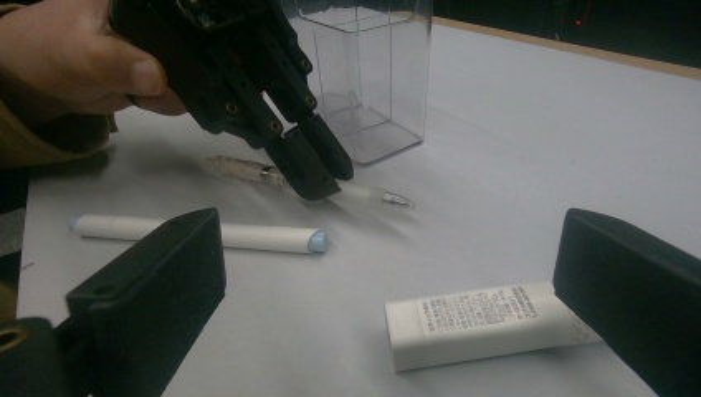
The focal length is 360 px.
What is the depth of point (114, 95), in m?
0.21
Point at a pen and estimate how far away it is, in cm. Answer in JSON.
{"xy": [372, 194], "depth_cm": 20.1}
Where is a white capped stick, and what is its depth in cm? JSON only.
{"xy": [268, 237], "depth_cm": 18.3}
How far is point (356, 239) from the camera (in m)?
0.19
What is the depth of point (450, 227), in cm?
19.3
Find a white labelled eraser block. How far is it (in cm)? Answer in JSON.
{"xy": [486, 323], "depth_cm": 12.5}
